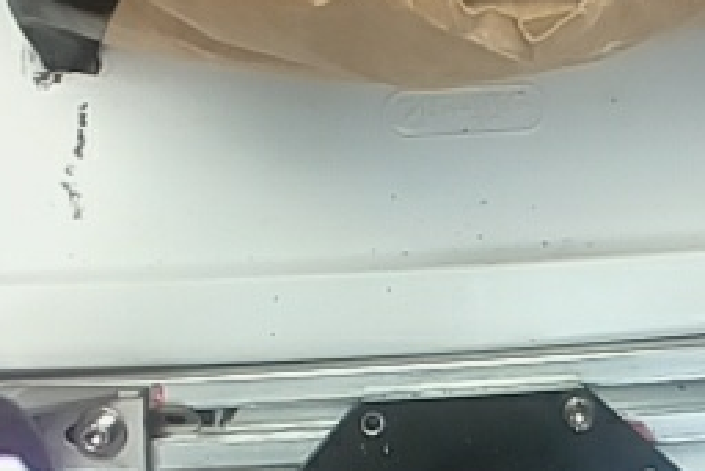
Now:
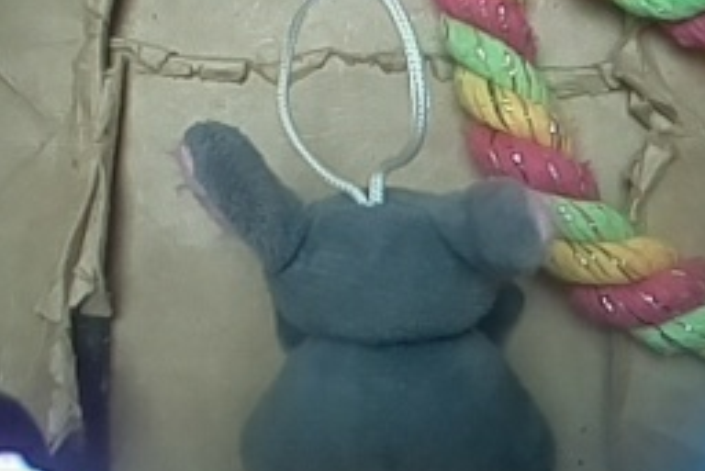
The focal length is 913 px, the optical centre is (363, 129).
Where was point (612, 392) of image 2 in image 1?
out of view
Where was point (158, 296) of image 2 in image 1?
out of view
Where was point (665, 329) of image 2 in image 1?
out of view
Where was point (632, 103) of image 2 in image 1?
out of view
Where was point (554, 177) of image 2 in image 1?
out of view
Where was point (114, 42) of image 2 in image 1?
out of view
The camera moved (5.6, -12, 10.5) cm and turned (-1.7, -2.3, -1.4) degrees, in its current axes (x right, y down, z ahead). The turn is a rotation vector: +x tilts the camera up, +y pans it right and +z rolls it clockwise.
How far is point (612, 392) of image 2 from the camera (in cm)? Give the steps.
Same point in image 1: out of view, so can't triangulate
Depth by eye: about 17.4 cm
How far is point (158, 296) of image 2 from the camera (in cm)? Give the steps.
Same point in image 1: out of view, so can't triangulate
Depth by eye: about 18.3 cm
